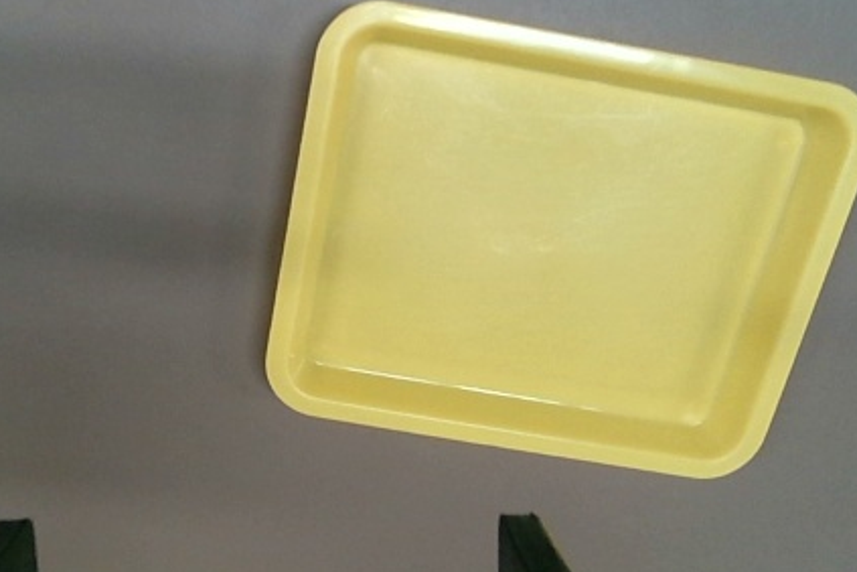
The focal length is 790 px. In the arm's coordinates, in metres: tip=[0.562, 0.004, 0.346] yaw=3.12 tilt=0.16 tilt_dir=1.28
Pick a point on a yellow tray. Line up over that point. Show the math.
Yellow tray: at (562, 242)
Spot straight below the gripper: (319, 201)
Error right in the picture ≈ 0.156 m
Error up in the picture ≈ -0.035 m
Picture right, in the arm's axes = (cos(yaw), sin(yaw)) = (cos(3.12), sin(3.12)) = (-1.000, 0.022)
Picture up, in the arm's axes = (-sin(yaw), cos(yaw)) = (-0.022, -1.000)
Move = error right × picture right + error up × picture up = 0.156 × (-1.000, 0.022) + (-0.035) × (-0.022, -1.000) = (-0.155, 0.038) m
Target = tip + move = (0.562, 0.004) + (-0.155, 0.038) = (0.407, 0.042) m
Distance to move = √((-0.155)² + 0.038²) = 0.160 m
Lined up to begin with (within 0.02 m)? 0.160 ≥ 0.02, so no
